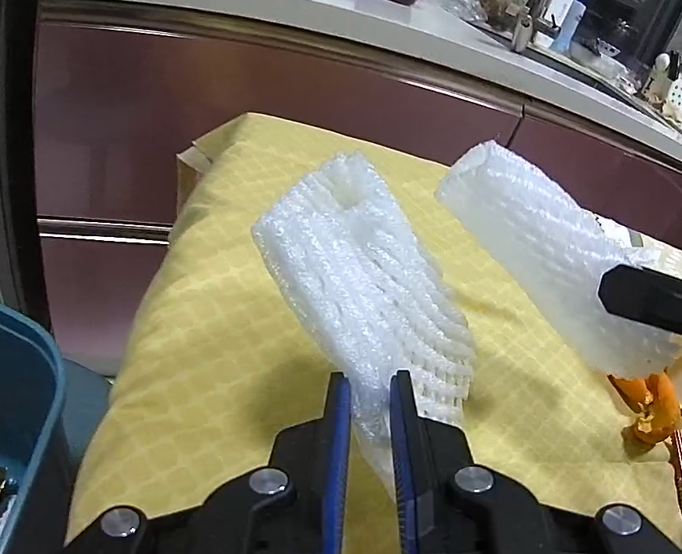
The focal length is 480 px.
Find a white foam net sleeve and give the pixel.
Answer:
[362, 276]

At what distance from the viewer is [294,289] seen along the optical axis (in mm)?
127

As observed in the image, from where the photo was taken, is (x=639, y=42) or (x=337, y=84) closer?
(x=337, y=84)

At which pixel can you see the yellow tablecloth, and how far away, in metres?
(220,323), 0.228 metres

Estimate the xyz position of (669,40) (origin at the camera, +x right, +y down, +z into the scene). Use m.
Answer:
(1.374, -1.001, 1.515)

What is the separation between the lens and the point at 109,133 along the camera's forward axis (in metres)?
0.586

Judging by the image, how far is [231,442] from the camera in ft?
0.604

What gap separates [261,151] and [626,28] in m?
1.996

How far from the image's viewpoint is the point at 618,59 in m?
1.440

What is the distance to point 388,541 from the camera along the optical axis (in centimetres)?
17.1

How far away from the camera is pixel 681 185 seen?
1.019 metres

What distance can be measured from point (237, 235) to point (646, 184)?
1053mm

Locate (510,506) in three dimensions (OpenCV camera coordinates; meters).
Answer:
(0.028, 0.039, 0.072)

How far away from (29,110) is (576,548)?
0.739m

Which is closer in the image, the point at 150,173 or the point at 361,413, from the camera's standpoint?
the point at 361,413

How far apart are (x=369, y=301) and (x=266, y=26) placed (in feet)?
1.759

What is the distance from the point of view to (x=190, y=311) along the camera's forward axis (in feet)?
0.746

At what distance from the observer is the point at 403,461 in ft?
0.298

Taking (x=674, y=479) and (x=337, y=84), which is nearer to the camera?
(x=674, y=479)
